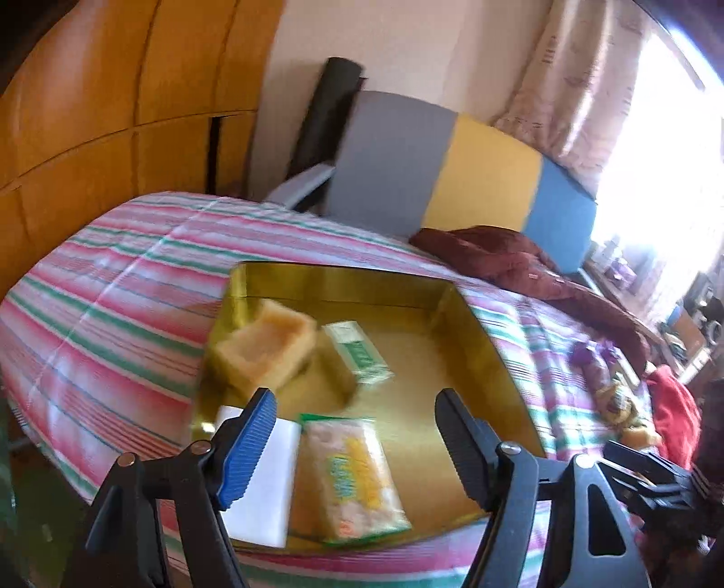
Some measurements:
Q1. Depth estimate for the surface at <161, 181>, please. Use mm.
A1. 655 millimeters

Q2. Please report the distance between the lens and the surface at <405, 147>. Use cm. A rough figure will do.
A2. 85 centimeters

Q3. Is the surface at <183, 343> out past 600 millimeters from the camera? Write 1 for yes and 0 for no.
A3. 0

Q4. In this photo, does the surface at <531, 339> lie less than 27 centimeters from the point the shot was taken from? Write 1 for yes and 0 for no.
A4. 0

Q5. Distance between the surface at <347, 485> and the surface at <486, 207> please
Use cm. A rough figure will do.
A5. 102 centimeters

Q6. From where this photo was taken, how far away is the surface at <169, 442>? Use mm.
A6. 171 millimeters

